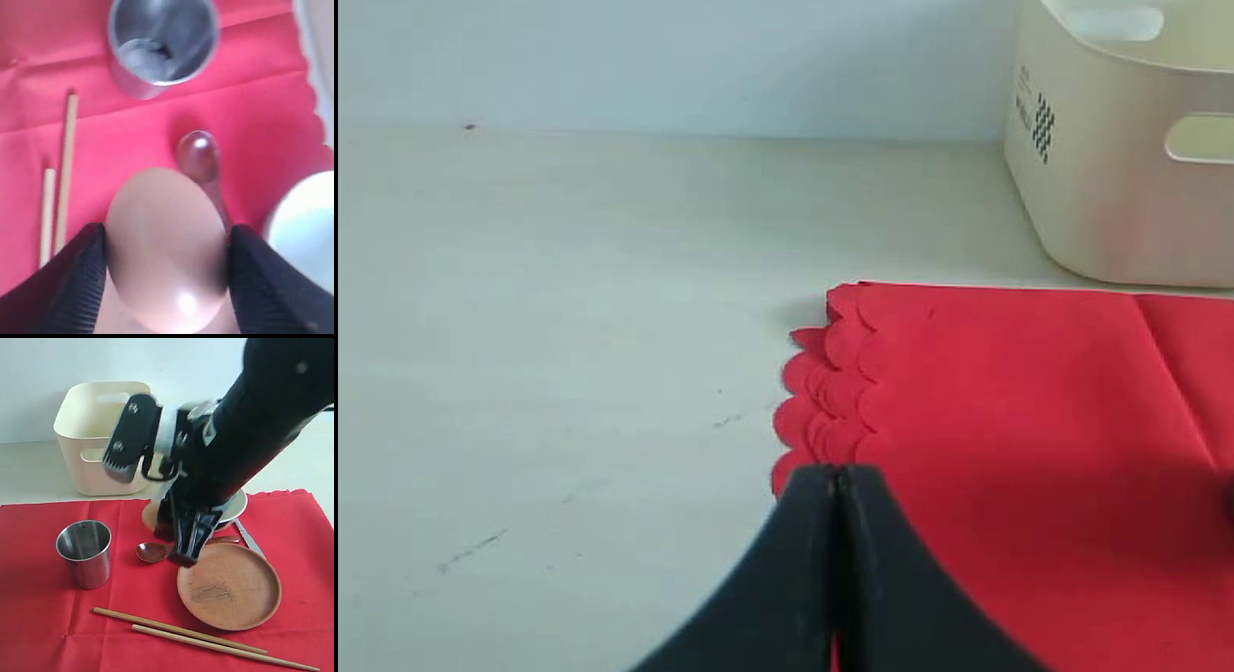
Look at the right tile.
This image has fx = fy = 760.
Compared with the fingertips, the cream bin at (1161, 133) sits off to the side by 180 millimeters to the right.
The image puts the cream bin at (1161, 133) at a depth of 426 millimeters.
Aiming the end effector at the cream bin at (1161, 133) requires, in the camera image, a move up.
